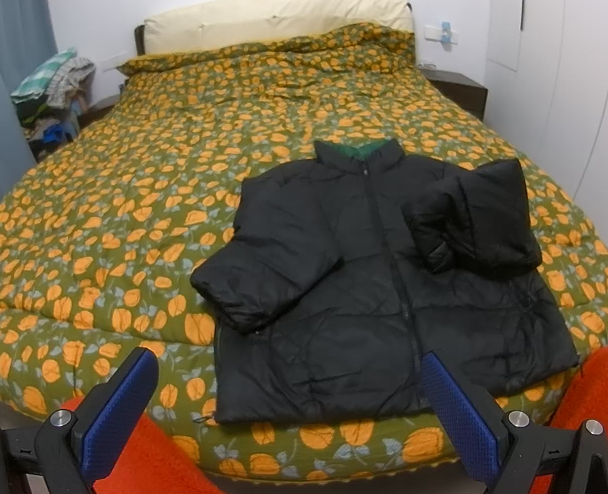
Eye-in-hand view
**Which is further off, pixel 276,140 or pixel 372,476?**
pixel 276,140

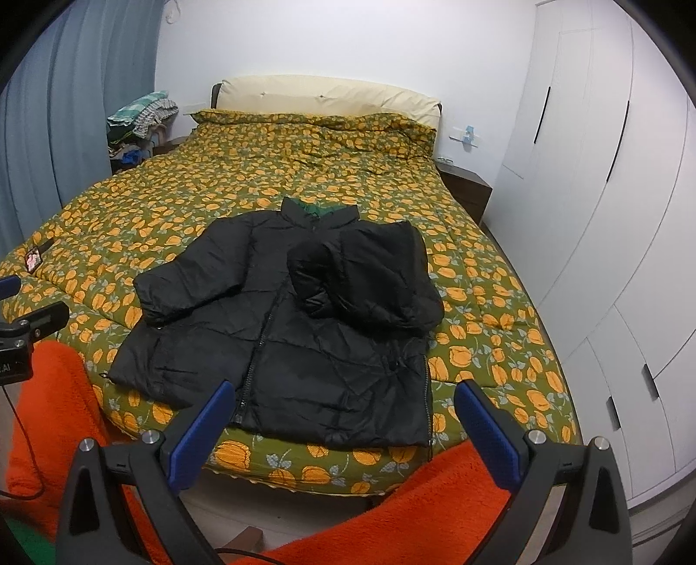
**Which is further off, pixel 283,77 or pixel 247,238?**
pixel 283,77

